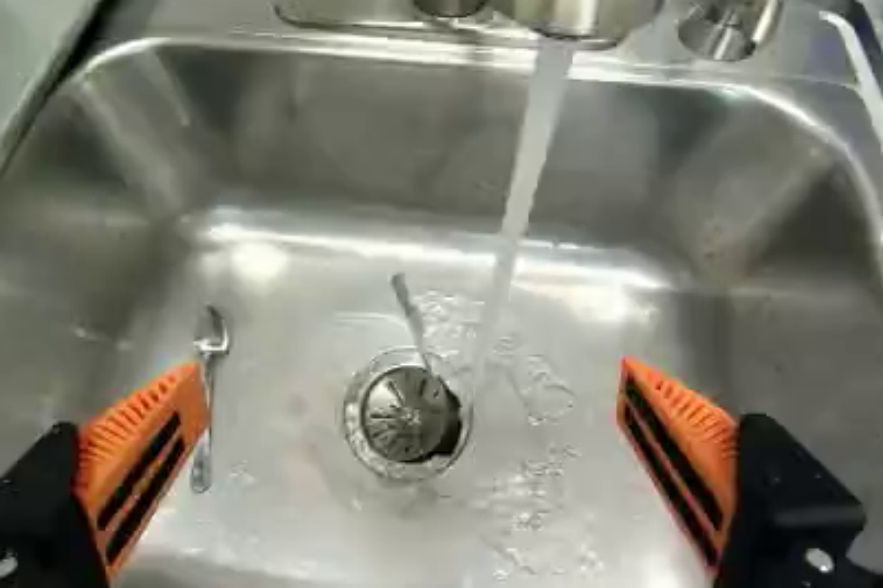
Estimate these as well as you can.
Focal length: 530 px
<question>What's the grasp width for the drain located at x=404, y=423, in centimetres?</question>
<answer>11.0cm</answer>
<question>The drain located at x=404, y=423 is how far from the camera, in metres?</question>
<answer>0.472m</answer>
